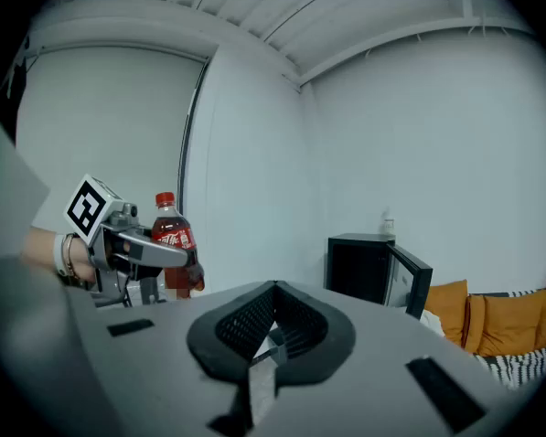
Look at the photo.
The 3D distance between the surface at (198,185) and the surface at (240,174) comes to 26.3 cm.
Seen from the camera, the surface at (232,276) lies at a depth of 74.7 cm.
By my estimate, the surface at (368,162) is 88.4 cm from the camera.
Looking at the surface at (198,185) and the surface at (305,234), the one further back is the surface at (305,234).
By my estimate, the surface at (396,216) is 76.1 cm from the camera.
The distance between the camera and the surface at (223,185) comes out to 72.5 cm.
